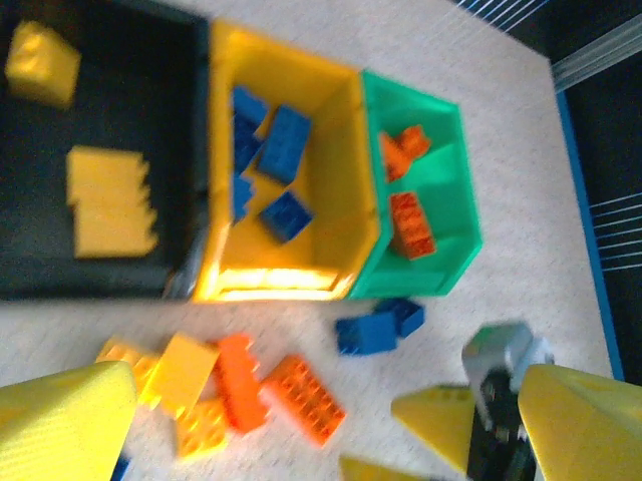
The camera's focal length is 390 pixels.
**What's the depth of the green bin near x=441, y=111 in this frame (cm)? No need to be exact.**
37 centimeters

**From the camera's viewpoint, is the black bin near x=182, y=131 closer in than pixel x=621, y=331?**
Yep

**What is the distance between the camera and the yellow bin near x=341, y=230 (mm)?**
306 millimeters

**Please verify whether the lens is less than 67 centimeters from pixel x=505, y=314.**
Yep

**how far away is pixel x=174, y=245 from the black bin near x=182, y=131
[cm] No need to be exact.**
8 centimeters

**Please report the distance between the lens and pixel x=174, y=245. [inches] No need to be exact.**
10 inches

